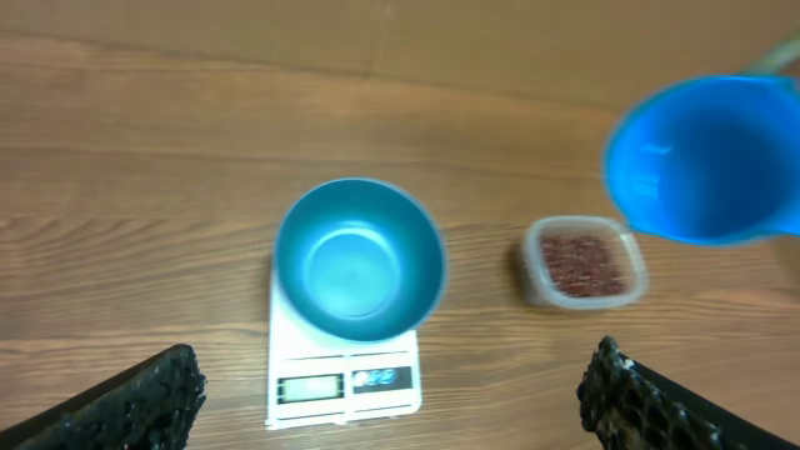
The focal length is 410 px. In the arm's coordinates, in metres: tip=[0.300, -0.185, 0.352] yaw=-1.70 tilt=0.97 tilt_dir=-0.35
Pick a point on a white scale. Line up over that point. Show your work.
White scale: at (340, 381)
Where the gripper would land: (287, 420)
Error right in the picture ≈ 0.048 m
Error up in the picture ≈ 0.036 m
Picture right, in the arm's axes = (cos(yaw), sin(yaw)) = (cos(-1.70), sin(-1.70)) = (-0.129, -0.992)
Picture up, in the arm's axes = (-sin(yaw), cos(yaw)) = (0.992, -0.129)
Move = error right * picture right + error up * picture up = 0.048 * (-0.129, -0.992) + 0.036 * (0.992, -0.129) = (0.030, -0.052) m
Goal = tip + move = (0.300, -0.185) + (0.030, -0.052) = (0.330, -0.237) m
Length of the move = sqrt(0.030^2 + (-0.052)^2) = 0.060 m
Lined up before the move (within 0.02 m)? 0.060 >= 0.02, so no
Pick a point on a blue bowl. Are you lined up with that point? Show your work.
Blue bowl: at (359, 245)
Where the gripper would land: (287, 420)
Error right in the picture ≈ 0.054 m
Error up in the picture ≈ 0.179 m
Picture right, in the arm's axes = (cos(yaw), sin(yaw)) = (cos(-1.70), sin(-1.70)) = (-0.129, -0.992)
Picture up, in the arm's axes = (-sin(yaw), cos(yaw)) = (0.992, -0.129)
Move = error right * picture right + error up * picture up = 0.054 * (-0.129, -0.992) + 0.179 * (0.992, -0.129) = (0.171, -0.077) m
Goal = tip + move = (0.300, -0.185) + (0.171, -0.077) = (0.471, -0.262) m
Length of the move = sqrt(0.171^2 + (-0.077)^2) = 0.188 m
Lined up (within 0.02 m)? 0.188 >= 0.02, so no
